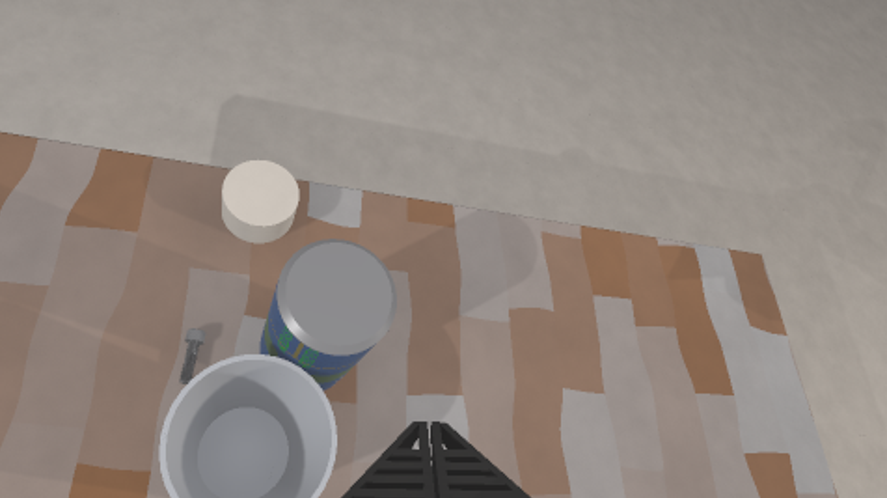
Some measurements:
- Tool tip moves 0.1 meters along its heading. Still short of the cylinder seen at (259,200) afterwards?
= yes
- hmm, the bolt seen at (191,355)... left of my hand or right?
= left
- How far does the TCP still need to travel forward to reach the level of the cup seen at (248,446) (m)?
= 0.153
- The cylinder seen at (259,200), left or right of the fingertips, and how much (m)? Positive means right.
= -0.107
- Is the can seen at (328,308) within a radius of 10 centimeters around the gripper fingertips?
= no
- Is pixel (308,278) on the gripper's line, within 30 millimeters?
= no
